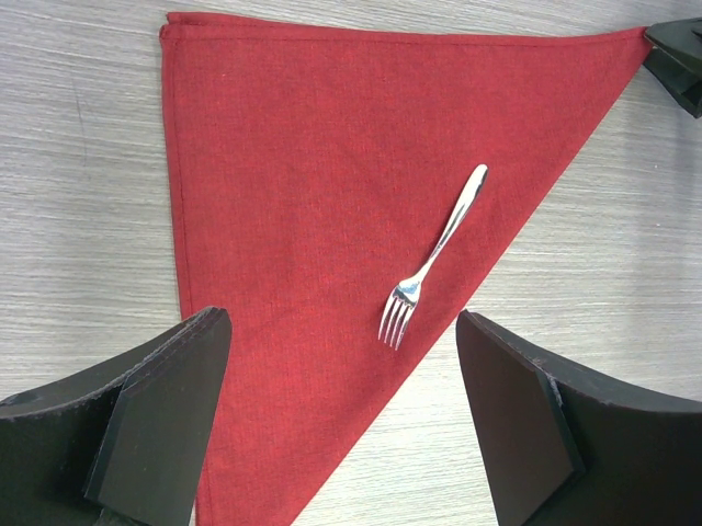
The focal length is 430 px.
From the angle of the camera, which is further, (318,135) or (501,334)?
(318,135)

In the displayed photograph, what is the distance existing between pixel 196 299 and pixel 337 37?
9.84 inches

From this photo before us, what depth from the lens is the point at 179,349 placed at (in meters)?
0.104

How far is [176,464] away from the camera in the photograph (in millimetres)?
102

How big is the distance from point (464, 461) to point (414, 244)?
0.217 metres

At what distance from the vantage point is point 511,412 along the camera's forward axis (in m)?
0.099

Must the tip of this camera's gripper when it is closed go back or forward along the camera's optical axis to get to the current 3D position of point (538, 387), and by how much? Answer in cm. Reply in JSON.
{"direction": "back", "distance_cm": 6.4}

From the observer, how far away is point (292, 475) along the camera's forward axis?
0.362m

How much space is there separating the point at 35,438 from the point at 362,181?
339mm

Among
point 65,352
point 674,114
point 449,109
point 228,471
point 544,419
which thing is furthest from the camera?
point 674,114

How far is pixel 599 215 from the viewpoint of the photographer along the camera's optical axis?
1.470ft

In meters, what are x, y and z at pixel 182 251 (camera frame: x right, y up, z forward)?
(-0.134, 0.011, 0.339)

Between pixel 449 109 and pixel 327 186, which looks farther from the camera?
pixel 449 109

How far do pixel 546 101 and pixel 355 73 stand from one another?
196mm

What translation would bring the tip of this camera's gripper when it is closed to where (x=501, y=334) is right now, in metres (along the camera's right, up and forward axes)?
(0.044, 0.000, -0.034)

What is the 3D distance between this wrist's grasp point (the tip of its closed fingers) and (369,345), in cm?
23.9

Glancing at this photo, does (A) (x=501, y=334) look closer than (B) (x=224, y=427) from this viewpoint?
Yes

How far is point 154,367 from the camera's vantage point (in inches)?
3.59

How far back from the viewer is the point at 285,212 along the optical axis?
1.181 ft

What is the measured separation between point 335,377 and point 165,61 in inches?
11.41

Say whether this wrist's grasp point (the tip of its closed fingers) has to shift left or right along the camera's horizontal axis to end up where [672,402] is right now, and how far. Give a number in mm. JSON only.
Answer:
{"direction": "right", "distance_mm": 55}

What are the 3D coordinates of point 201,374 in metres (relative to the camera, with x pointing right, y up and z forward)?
(-0.042, -0.030, 0.118)

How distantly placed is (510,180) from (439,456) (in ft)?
0.896

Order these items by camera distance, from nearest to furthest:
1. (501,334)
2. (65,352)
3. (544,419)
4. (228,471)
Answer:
(544,419), (501,334), (65,352), (228,471)

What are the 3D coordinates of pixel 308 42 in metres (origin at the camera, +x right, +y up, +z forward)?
(-0.037, 0.188, 0.361)

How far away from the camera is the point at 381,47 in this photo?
377 mm

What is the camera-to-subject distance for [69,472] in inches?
2.50
